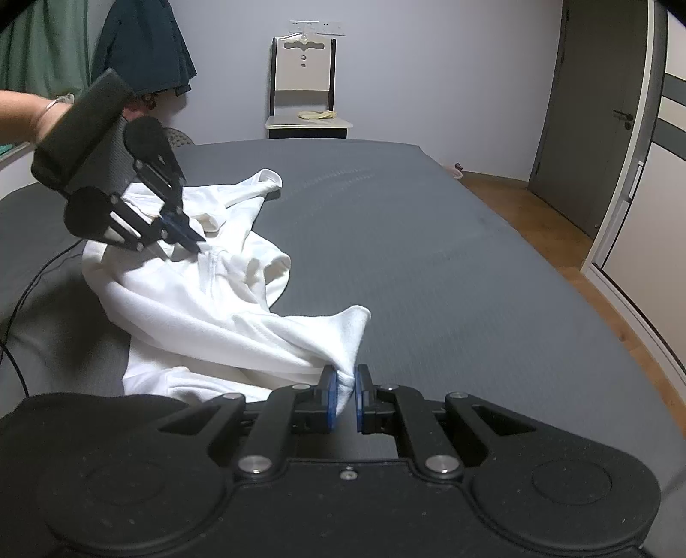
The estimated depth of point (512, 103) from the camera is 187.1 centimetres.
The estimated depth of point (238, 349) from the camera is 16.1 centimetres.
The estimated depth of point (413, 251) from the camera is 36.5 centimetres.
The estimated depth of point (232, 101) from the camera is 154.4 centimetres.
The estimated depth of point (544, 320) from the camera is 29.1 centimetres.
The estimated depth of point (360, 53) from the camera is 153.3 centimetres.
